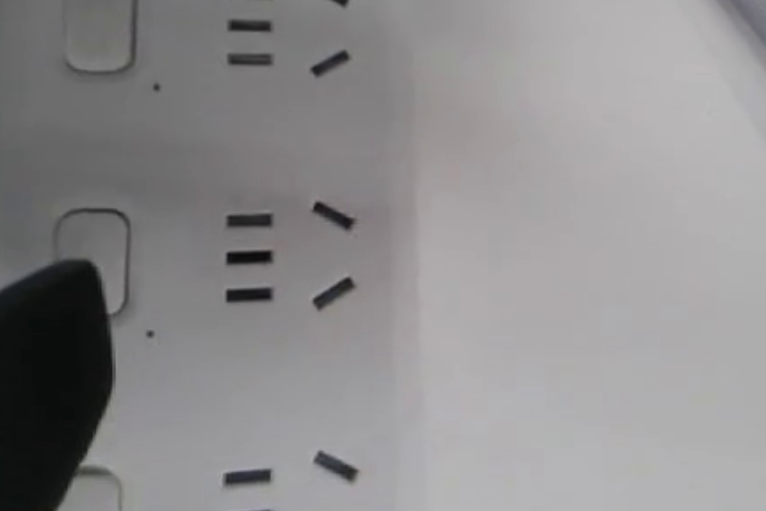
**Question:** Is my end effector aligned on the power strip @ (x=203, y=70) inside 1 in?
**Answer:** no

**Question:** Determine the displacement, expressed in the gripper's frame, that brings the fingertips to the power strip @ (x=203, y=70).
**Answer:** left 1.8 in, up 1.1 in and forward 2.1 in

